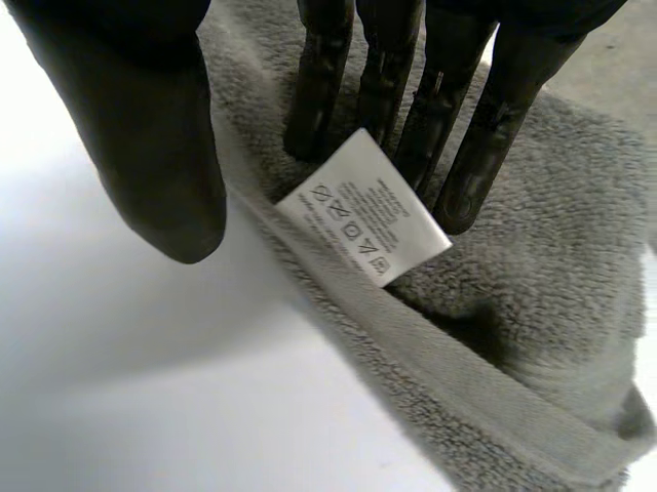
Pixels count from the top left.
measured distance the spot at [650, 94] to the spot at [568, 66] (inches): 5.3
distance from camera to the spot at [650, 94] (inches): 22.9
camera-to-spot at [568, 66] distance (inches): 26.2
